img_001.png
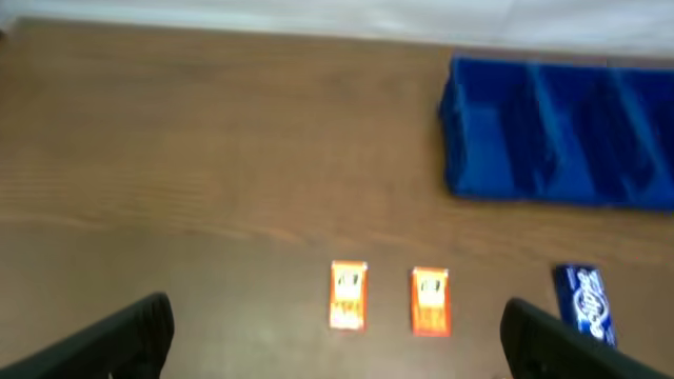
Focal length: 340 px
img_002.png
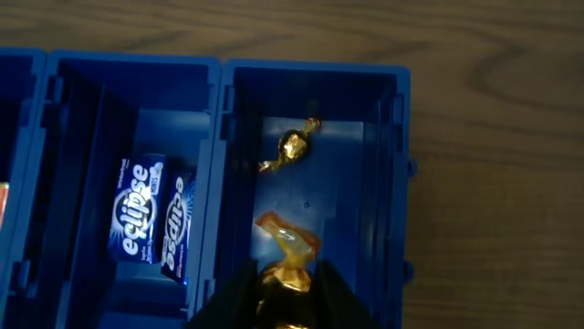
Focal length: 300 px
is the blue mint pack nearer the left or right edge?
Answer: Left
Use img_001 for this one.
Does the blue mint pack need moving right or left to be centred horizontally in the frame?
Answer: Left
